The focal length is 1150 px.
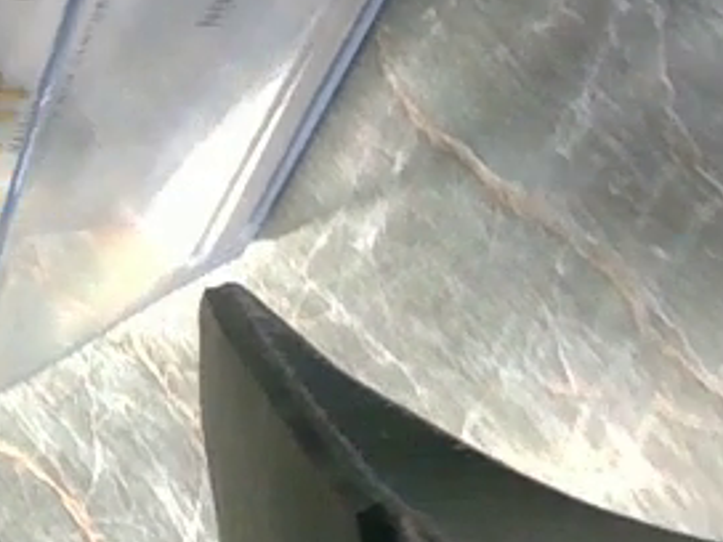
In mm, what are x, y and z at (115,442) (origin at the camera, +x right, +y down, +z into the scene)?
(-53, 37, 249)

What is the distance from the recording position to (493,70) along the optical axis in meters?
0.154

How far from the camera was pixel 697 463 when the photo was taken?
16.0 cm

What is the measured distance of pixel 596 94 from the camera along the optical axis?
14.7 centimetres

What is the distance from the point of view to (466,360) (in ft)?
0.579

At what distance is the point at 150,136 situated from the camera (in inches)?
6.32

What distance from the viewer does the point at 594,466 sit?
0.170m

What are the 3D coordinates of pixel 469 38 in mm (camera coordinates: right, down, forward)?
(13, -30, 155)

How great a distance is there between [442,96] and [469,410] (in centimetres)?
4.8

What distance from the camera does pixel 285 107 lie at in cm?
17.2

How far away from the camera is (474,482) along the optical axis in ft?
0.292

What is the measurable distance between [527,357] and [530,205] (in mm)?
23

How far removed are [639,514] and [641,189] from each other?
0.046 m

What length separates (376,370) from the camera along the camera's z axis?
0.189 m

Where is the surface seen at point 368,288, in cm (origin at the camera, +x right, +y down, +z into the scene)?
(0.0, 0.2, 18.3)
